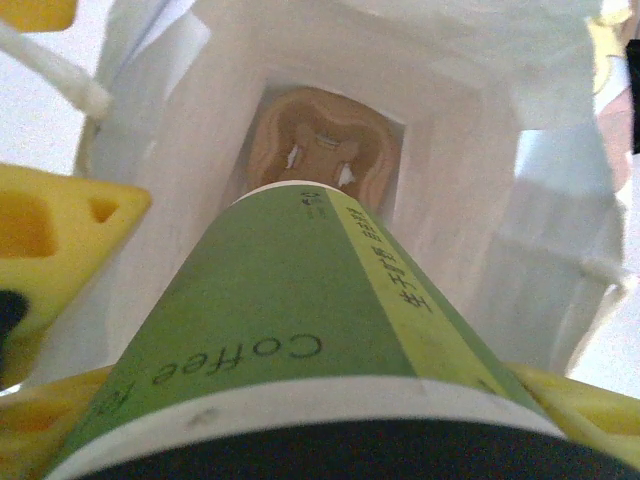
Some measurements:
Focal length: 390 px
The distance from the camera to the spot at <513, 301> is 12.1 cm.
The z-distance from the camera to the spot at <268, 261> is 7.4 cm.
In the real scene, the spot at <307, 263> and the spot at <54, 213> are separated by 4.1 cm, point to point.
